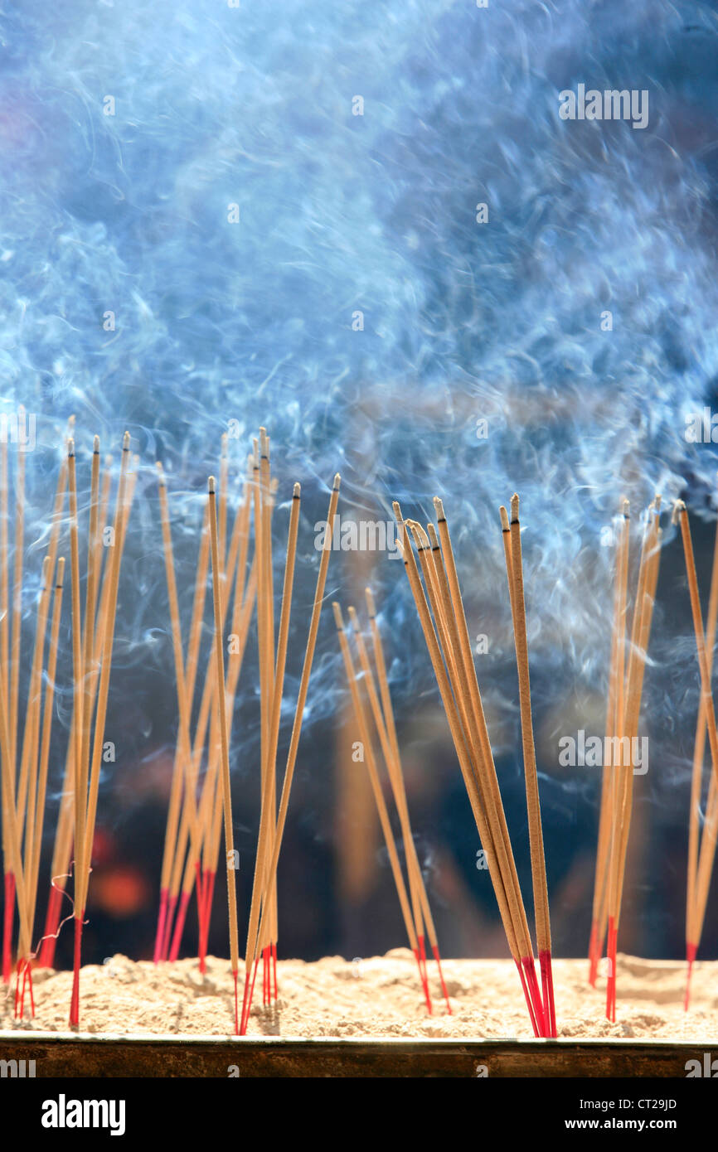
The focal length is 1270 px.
The camera sees the incense stick at pixel (x=226, y=747) at a depth of 25 inches.
